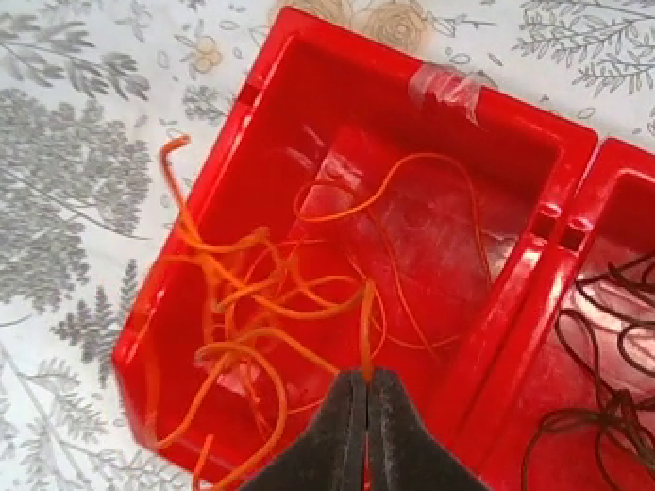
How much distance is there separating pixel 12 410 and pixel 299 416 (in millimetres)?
147

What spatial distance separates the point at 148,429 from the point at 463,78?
0.177 metres

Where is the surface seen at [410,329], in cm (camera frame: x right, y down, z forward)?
(3.6, 3.6, 31.3)

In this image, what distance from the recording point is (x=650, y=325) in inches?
11.18

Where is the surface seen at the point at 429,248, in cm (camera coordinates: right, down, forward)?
(4.4, 0.1, 31.6)

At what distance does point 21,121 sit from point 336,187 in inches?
6.72

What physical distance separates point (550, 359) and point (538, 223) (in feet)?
0.284

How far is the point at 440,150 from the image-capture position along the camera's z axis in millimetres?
292

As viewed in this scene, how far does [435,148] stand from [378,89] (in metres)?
0.041

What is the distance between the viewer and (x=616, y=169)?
227 mm

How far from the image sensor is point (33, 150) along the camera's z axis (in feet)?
1.252

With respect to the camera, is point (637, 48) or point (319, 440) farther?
point (637, 48)

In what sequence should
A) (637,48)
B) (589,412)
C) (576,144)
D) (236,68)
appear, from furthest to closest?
(236,68) → (637,48) → (589,412) → (576,144)

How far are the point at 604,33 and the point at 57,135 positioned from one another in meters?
0.262

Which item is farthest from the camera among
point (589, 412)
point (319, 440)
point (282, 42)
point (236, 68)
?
point (236, 68)

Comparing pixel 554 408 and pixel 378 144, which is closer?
pixel 554 408

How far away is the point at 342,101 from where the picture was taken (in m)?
0.293

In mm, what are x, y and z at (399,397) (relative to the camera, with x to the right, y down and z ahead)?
(12, 25, 122)

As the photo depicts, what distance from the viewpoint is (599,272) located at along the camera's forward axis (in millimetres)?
294

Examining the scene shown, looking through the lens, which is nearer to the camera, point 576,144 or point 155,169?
point 576,144

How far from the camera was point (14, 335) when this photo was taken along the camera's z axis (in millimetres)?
369

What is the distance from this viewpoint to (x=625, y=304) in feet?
0.952

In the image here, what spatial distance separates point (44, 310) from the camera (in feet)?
1.203
